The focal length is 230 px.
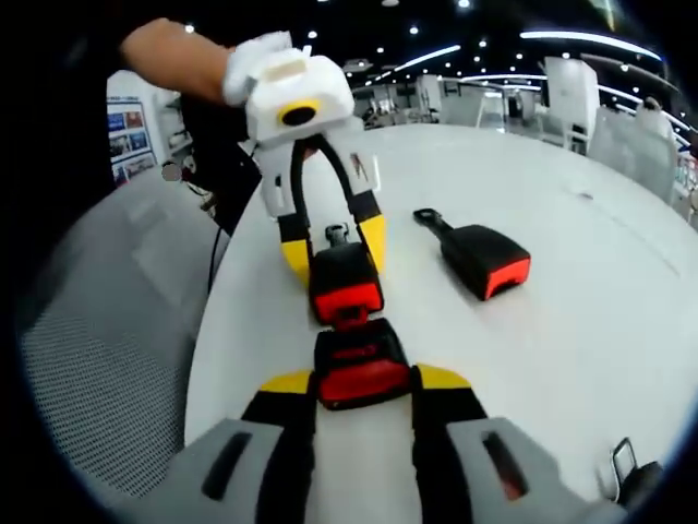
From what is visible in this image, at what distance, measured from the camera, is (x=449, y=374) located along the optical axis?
9.4 cm

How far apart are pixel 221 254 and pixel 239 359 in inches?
8.87

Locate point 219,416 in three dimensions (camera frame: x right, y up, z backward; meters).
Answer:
(-0.096, -0.104, -0.116)

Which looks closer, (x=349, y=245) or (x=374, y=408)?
(x=374, y=408)

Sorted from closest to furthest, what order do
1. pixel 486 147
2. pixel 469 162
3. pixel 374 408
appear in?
pixel 374 408
pixel 469 162
pixel 486 147

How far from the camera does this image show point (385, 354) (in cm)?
11.1

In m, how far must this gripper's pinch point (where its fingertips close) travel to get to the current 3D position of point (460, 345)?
0.06

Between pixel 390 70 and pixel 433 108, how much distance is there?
1.70 metres

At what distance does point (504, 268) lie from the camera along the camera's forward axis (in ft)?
0.44

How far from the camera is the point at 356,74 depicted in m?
4.66

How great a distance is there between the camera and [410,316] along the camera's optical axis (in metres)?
0.16

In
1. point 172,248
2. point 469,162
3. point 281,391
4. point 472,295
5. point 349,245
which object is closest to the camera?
point 281,391

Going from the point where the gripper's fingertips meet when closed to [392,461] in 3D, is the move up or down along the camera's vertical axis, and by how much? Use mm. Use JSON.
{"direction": "down", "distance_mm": 36}

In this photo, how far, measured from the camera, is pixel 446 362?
12.4 centimetres

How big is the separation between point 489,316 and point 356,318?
0.309 ft

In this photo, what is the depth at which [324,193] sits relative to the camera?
1.348 ft

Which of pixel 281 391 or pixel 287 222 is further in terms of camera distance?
pixel 287 222

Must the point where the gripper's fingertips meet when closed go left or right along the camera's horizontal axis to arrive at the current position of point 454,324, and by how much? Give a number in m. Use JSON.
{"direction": "right", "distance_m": 0.063}

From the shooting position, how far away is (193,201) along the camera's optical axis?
0.32 metres

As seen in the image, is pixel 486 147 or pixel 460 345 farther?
pixel 486 147

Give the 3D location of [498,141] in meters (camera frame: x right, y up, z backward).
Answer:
(0.534, 0.473, -0.645)

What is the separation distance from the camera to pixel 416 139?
0.78 metres

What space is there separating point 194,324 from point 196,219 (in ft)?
0.61

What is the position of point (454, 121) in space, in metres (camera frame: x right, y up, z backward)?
(0.678, 1.009, -1.257)

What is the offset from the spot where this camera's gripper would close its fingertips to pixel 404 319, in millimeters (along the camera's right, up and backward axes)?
(30, 25, -32)

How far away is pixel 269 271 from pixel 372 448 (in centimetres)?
20.4

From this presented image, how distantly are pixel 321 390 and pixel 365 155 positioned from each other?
0.17 m
